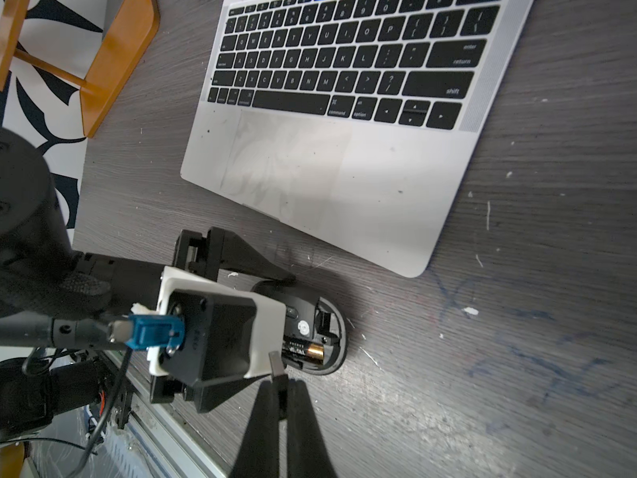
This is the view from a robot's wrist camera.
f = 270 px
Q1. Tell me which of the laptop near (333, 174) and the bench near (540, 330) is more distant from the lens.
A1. the laptop

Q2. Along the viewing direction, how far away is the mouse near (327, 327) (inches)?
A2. about 7.6 inches

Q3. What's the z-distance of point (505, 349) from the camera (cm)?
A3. about 16.9 centimeters

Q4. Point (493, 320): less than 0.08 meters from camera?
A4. no

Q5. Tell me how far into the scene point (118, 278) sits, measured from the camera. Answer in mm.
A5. about 149 millimeters

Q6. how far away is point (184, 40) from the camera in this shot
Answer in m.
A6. about 0.362 meters

